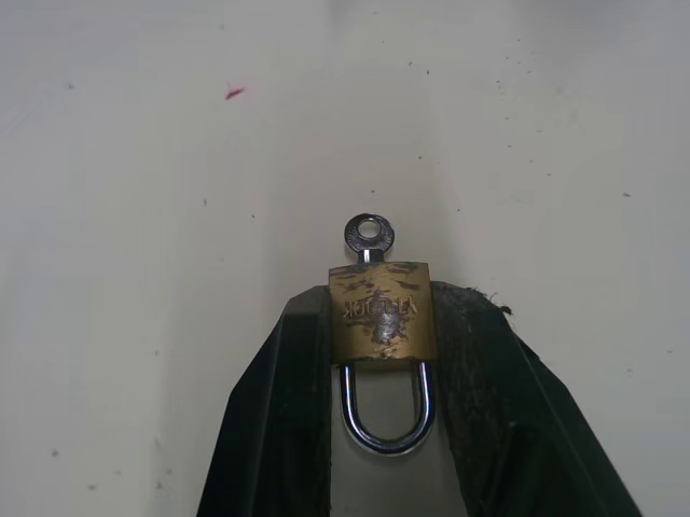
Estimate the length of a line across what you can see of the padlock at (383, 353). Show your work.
Actual size ≈ 5.7 cm
Edges: (377, 216), (388, 455)
Size in pixels = √((388 - 377)² + (455 - 216)²) = 239 px
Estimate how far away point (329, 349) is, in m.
0.079
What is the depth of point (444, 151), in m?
0.121
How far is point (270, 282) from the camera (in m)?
0.111
